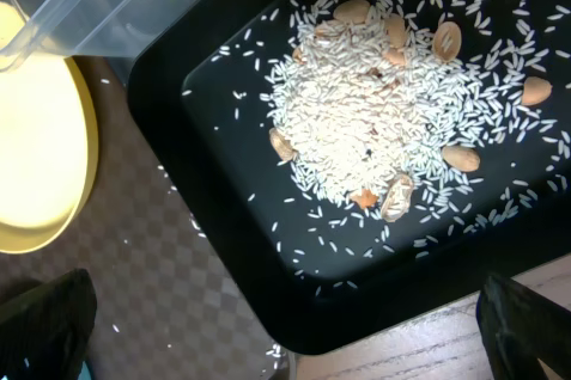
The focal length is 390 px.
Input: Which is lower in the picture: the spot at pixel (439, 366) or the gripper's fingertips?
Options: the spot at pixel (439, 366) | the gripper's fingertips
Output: the spot at pixel (439, 366)
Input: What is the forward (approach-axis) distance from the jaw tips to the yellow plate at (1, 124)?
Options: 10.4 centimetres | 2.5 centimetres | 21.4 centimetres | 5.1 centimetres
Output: 21.4 centimetres
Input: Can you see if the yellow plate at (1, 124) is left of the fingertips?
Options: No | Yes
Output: Yes
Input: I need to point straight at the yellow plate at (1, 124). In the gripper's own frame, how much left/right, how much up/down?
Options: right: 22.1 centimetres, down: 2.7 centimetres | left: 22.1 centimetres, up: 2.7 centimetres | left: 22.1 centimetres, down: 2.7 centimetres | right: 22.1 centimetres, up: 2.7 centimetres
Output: left: 22.1 centimetres, down: 2.7 centimetres
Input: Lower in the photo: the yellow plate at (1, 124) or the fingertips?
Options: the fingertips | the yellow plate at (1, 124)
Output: the fingertips
